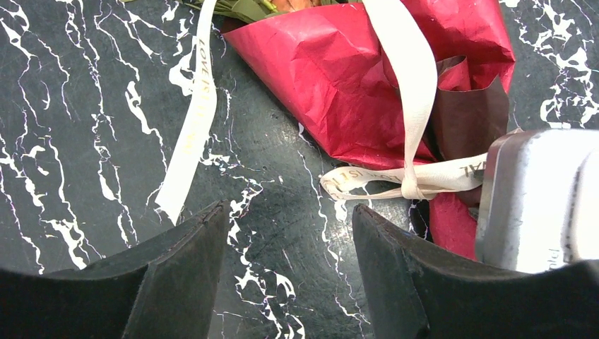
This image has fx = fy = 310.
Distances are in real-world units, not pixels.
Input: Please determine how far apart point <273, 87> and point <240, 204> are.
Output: 0.115 metres.
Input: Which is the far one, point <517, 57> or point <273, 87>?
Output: Point <517, 57>.
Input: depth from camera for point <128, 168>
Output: 0.290 metres.
